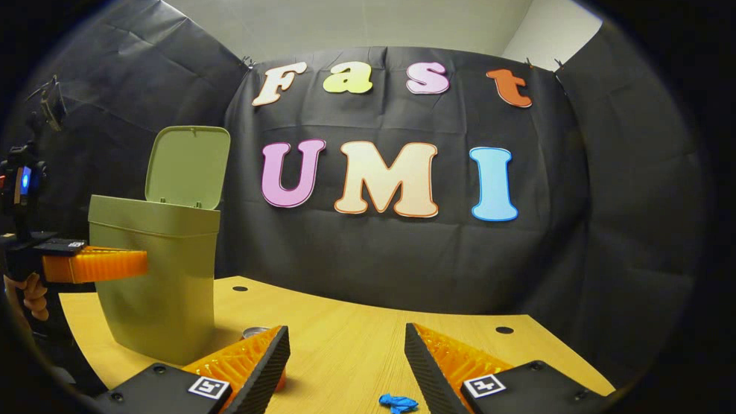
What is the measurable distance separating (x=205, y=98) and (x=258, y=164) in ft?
1.752

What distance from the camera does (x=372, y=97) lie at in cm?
92.8

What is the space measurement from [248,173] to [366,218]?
0.597 metres

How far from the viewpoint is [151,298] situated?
20.4 cm

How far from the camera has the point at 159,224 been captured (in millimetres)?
220

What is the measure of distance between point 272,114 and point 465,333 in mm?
1232

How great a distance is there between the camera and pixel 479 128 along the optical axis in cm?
80.3

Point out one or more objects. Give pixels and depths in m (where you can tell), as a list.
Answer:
- can [255, 330]
- bin [159, 283]: 0.214 m
- table [334, 363]: 0.339 m

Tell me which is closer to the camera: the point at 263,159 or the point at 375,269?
the point at 375,269

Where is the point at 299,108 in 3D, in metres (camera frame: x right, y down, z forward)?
(-0.289, -0.517, 0.998)

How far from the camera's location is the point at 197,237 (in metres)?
0.282

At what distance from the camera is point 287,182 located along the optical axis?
933mm

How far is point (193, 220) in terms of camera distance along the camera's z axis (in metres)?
0.267

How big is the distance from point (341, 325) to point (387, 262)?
1.002 ft

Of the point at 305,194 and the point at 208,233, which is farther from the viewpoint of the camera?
the point at 305,194

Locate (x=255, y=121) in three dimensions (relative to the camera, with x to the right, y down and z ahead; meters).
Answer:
(-0.533, -0.498, 1.051)

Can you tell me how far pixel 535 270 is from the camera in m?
0.667

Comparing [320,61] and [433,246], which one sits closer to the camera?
[433,246]
